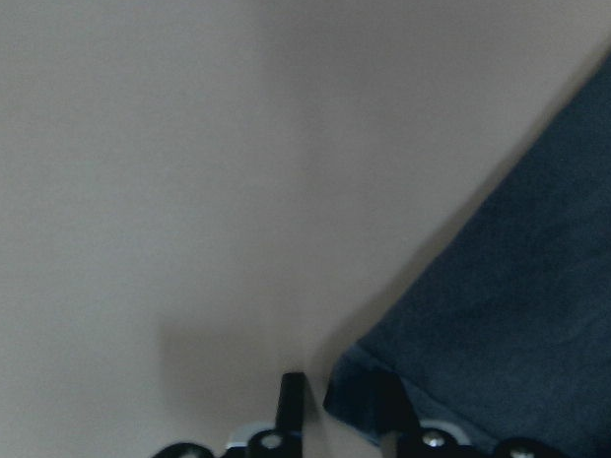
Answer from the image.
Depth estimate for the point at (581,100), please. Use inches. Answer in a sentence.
From where the picture was taken, the point at (581,100) is about 6.0 inches away.
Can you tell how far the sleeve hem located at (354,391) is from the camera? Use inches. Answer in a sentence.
The sleeve hem located at (354,391) is at a depth of 6.1 inches.
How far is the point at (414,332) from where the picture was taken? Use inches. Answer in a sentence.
The point at (414,332) appears at a camera distance of 6.1 inches.
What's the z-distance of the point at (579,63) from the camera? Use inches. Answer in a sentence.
From the lens, the point at (579,63) is about 6.0 inches away.
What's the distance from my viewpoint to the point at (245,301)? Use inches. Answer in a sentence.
The distance from the camera to the point at (245,301) comes out to 6.0 inches.
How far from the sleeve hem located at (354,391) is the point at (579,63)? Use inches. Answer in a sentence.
Measured in 3D, the distance from the point at (579,63) to the sleeve hem located at (354,391) is 5.3 inches.
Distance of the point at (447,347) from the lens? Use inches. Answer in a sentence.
From the lens, the point at (447,347) is about 6.1 inches away.
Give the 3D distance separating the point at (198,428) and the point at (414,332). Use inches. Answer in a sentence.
The Euclidean distance from the point at (198,428) to the point at (414,332) measures 3.2 inches.
